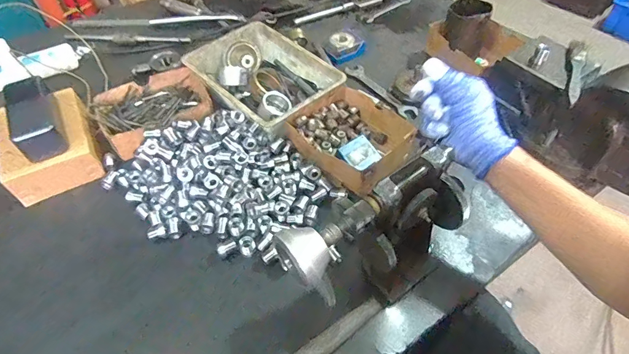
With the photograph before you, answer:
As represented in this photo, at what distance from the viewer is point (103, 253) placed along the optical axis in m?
0.517

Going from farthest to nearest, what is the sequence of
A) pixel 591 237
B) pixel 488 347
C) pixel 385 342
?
pixel 488 347
pixel 385 342
pixel 591 237

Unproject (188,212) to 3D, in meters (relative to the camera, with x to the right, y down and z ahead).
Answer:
(-0.174, 0.049, 0.539)

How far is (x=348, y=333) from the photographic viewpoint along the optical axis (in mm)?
439

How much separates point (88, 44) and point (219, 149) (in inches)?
18.31

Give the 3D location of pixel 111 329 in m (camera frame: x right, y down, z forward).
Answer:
(-0.230, 0.174, 0.446)

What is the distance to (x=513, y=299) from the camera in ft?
3.518

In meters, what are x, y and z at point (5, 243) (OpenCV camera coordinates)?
(-0.427, 0.092, 0.542)

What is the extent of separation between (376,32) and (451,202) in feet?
1.851

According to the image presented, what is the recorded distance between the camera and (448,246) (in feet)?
1.687

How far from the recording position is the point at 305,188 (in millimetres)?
565

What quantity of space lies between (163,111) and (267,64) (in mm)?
217

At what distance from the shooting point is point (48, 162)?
1.815 feet

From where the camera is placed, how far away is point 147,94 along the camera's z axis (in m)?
0.680

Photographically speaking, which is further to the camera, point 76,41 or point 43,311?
point 76,41

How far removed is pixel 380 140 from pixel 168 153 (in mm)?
331

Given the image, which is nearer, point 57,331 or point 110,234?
point 57,331

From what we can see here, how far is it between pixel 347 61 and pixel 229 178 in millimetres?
360

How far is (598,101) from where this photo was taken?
0.514m

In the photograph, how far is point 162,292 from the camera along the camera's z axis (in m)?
0.475

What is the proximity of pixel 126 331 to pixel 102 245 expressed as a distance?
138 mm

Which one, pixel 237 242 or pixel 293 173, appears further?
pixel 293 173

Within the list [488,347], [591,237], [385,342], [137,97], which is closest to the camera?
[591,237]
